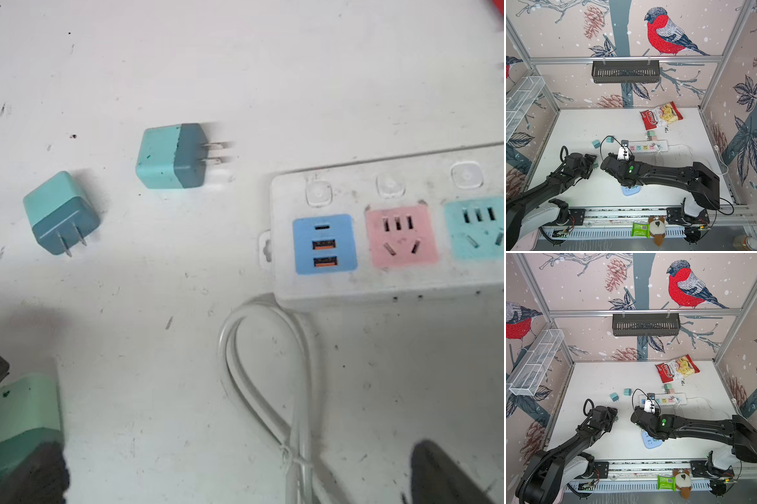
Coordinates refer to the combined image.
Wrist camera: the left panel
Prompt: I need the width of the teal plug at pixel (60, 214). Report lengths in inches.
Response: ~1.8in

Prompt: the depth at the teal plug at pixel (60, 214)? Report lengths in inches.
Response: ~12.4in

Prompt: Find the distance between the power strip at pixel (492, 227) and the camera. Report lengths in inches.
Response: ~9.2in

